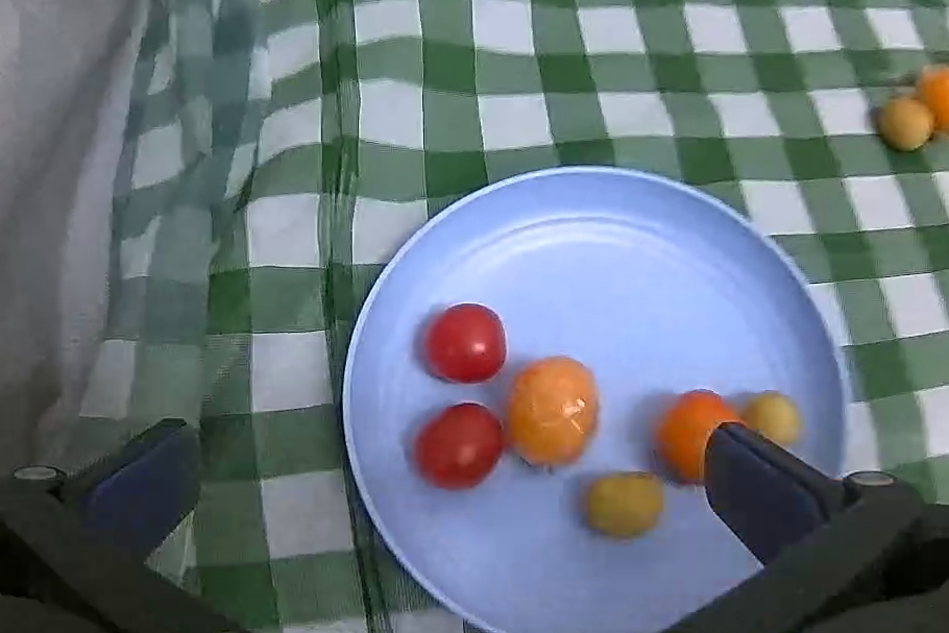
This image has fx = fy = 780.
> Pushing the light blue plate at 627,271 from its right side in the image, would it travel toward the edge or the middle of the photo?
the middle
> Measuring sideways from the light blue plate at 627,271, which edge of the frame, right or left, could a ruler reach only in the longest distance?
left
